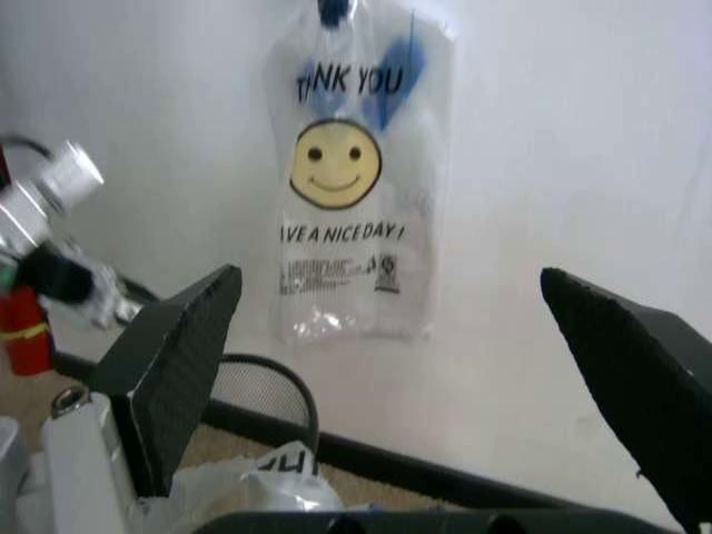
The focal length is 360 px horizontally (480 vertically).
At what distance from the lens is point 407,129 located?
0.463m

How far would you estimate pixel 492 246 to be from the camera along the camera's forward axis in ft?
1.533

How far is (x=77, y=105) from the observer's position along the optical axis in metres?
0.652

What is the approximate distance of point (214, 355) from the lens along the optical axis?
10.0 centimetres

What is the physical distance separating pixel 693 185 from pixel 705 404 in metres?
0.440

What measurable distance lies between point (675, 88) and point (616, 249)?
0.135m

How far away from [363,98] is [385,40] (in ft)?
0.187

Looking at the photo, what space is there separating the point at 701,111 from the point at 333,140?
39.2 centimetres

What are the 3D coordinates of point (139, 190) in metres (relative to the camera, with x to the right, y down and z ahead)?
(-0.385, -0.107, 0.650)

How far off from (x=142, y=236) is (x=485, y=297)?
0.608 m

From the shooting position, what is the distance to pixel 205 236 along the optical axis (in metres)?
0.622

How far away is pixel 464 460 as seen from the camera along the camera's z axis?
0.559m

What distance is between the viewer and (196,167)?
594 mm

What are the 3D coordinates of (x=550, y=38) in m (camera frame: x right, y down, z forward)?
(0.218, -0.190, 0.392)

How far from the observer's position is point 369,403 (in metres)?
0.591

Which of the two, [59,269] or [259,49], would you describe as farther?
[259,49]

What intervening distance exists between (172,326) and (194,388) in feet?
0.050

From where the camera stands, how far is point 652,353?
80 millimetres

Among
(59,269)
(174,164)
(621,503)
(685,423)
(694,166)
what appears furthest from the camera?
(174,164)

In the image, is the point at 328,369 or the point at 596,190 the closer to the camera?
the point at 596,190

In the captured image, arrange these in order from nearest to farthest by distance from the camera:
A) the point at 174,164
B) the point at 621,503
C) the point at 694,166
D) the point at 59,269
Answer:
the point at 59,269, the point at 694,166, the point at 621,503, the point at 174,164

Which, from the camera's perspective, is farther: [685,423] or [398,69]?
[398,69]

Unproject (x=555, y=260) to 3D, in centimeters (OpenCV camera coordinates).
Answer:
(25.3, -0.8, 44.6)
